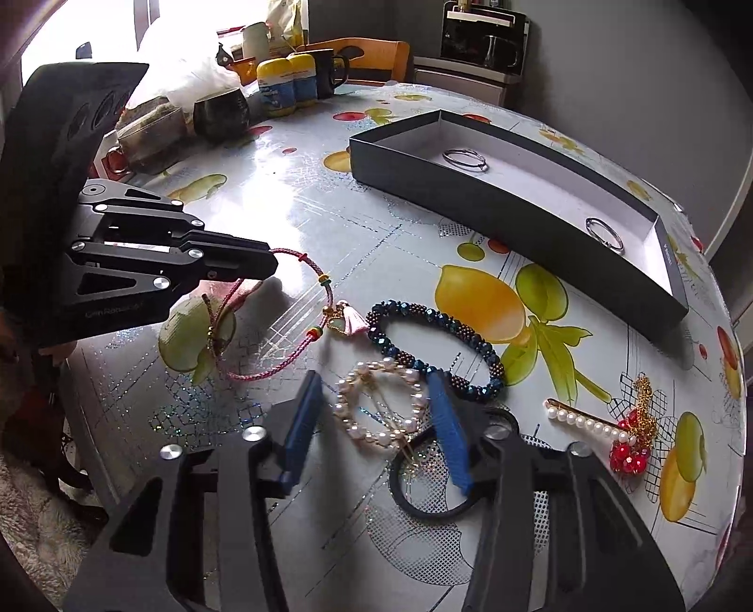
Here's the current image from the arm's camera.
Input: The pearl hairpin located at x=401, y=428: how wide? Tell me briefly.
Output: I'd estimate 1.6 inches.
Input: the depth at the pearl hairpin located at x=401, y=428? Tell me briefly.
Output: Somewhere near 4.5 inches.
